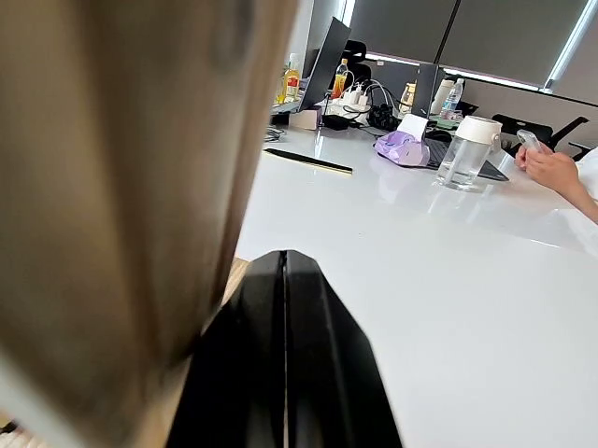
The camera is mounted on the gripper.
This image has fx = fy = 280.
Q1. camera to point (464, 349) distance pls
Use centimeters. A rough figure will do. Leave out the unit.
A1. 27

Q2. Point (448, 301): how much farther than point (478, 352)? Use centimeters. A rough figure will do. Leave out the unit.
A2. 5

Q3. Which one's further back, point (515, 403) or point (448, 315)?
A3. point (448, 315)

Q4. How far is point (255, 39) from where the picture was taken? Use centimeters. A rough figure will do. Leave out the unit.
A4. 6

Q5. What's the spatial distance between point (478, 352) and point (255, 39)? Use centimeters. A rough figure will do. Leave out the unit.
A5. 31

Q6. depth of point (544, 155)
Use centimeters. A rough figure will do. Leave out the unit.
A6. 73

